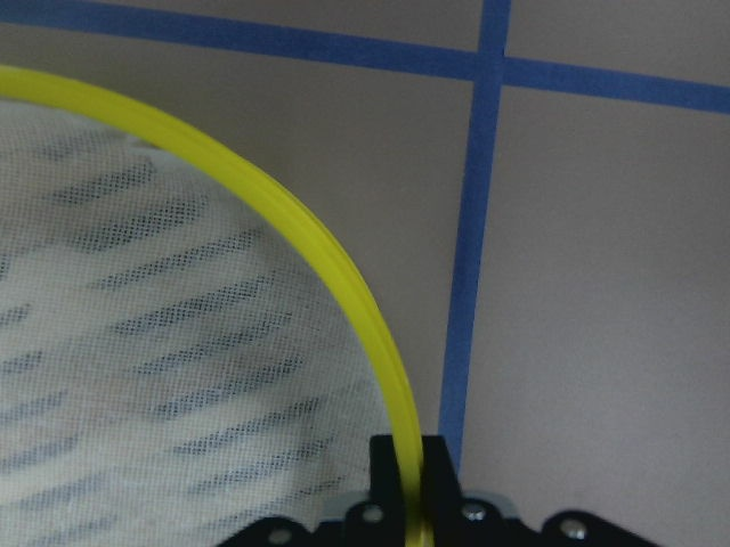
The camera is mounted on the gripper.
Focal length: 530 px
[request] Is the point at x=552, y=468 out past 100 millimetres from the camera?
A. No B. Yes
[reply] B.
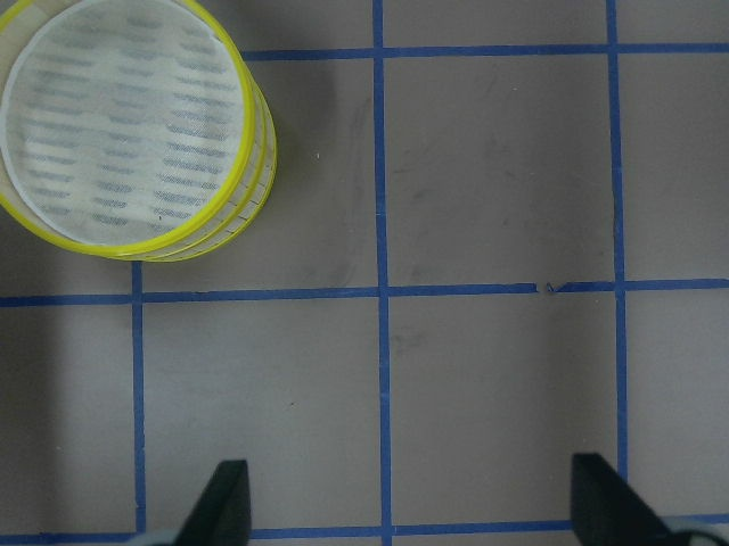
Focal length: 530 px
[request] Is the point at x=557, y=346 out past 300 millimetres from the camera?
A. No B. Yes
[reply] B.
